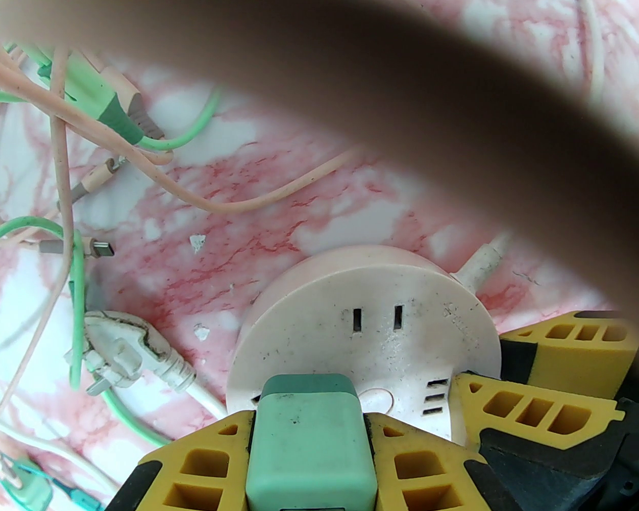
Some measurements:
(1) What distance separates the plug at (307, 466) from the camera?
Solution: about 5.6 centimeters
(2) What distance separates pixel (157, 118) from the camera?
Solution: about 11.1 centimeters
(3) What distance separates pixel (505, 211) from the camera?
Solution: about 12.7 centimeters
